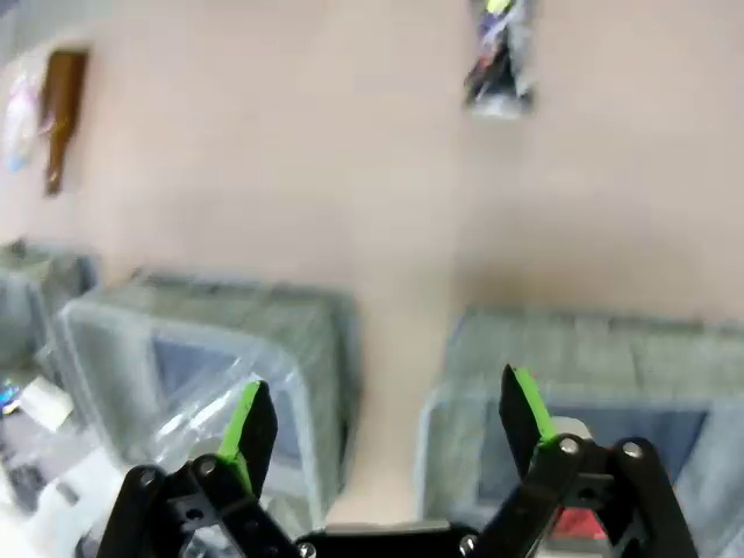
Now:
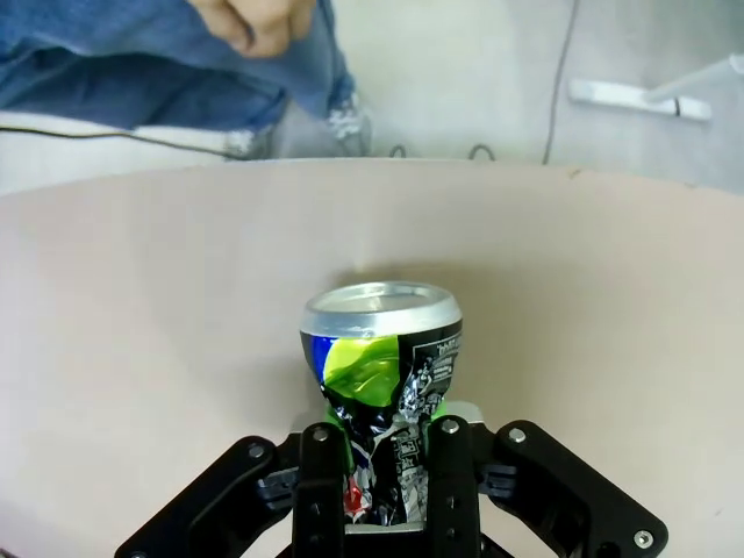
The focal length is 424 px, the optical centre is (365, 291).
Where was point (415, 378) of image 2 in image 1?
out of view
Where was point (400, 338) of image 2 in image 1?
out of view
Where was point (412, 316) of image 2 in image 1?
out of view
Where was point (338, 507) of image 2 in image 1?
on the gripper
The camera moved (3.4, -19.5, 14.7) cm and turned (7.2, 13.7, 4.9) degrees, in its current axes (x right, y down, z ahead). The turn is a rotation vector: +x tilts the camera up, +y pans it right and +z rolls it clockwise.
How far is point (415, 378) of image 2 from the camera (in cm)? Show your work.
Same point in image 1: out of view, so can't triangulate
Depth by eye ≈ 10.7 cm
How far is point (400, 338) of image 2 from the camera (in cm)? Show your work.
Same point in image 1: out of view, so can't triangulate
Depth by eye ≈ 10.6 cm
